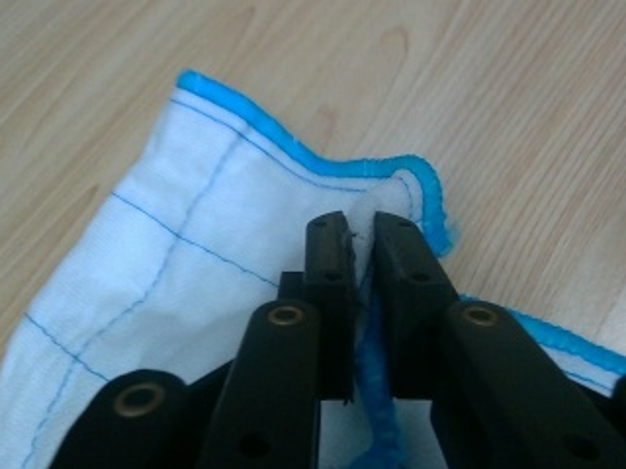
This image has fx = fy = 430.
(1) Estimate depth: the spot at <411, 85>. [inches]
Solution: ~5.8 in
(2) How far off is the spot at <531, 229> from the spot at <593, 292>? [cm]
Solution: ~2.3 cm
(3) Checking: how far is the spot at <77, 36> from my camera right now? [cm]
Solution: ~20.2 cm
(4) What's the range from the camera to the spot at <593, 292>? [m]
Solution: ~0.112 m
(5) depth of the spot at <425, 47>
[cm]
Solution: ~15.2 cm
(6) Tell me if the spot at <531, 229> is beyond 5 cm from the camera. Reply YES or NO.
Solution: YES
